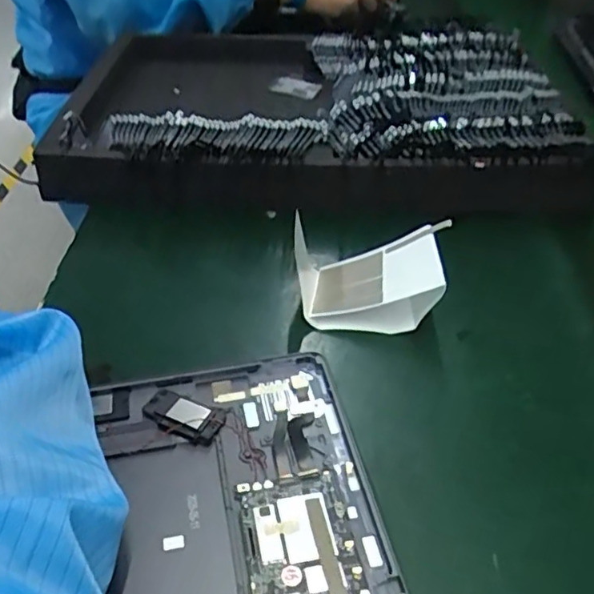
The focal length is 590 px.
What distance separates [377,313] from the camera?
0.358 metres

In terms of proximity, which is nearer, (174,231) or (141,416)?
(141,416)

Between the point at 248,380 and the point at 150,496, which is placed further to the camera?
the point at 248,380

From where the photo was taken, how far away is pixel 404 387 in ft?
1.106

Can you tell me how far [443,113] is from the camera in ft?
1.575

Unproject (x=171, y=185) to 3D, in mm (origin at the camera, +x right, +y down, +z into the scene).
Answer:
(-94, -83, 439)

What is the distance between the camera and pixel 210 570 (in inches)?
9.15

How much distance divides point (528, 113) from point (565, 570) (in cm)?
35.2

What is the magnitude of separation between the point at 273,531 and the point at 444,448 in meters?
0.108

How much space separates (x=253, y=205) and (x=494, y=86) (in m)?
0.252

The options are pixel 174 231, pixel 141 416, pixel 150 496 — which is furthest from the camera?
pixel 174 231

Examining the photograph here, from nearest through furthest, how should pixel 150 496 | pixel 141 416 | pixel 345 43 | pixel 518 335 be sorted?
pixel 150 496 → pixel 141 416 → pixel 518 335 → pixel 345 43

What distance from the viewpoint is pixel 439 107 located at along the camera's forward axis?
19.68 inches

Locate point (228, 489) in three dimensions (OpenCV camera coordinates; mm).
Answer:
(-31, 87, 259)

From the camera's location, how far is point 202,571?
23.2 centimetres

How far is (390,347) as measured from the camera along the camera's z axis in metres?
0.361

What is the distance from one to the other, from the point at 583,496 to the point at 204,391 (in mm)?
189

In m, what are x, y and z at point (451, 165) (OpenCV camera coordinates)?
(0.113, -0.096, 0.442)

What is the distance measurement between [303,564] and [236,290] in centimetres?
20.0

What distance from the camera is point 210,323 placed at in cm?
36.6

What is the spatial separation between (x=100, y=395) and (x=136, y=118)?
0.262m

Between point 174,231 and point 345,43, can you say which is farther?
point 345,43

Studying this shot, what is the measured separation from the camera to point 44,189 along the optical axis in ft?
1.511
